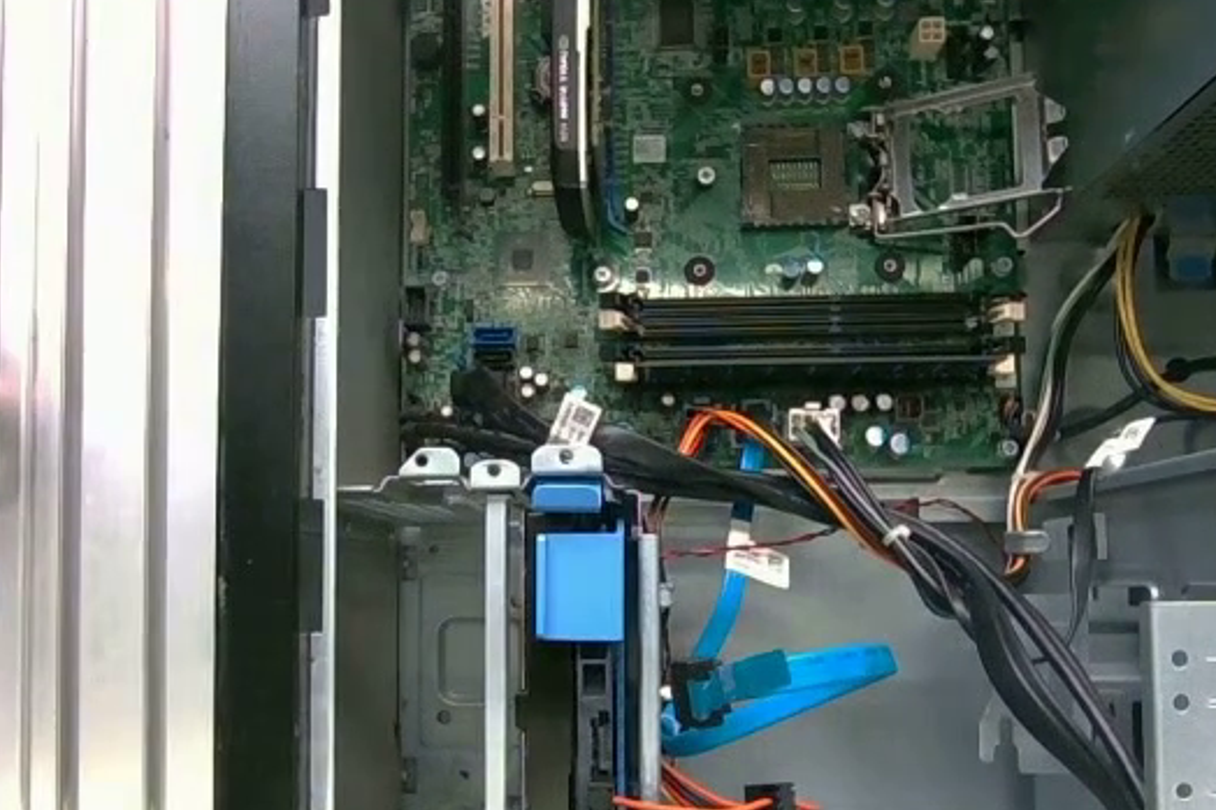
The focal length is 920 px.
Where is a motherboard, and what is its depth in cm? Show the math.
Position in the image: (695, 179)
Edges: (406, 212), (1021, 222)
Apparent span = sqrt((1021 - 406)**2 + (222 - 212)**2) = 615 px
True span ~ 23.8 cm
Depth = focal length * true span / apparent span = 920 * 23.8 / 615 = 35.6 cm
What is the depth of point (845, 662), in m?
0.254
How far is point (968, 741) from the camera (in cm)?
36.8
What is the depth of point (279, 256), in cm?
21.8
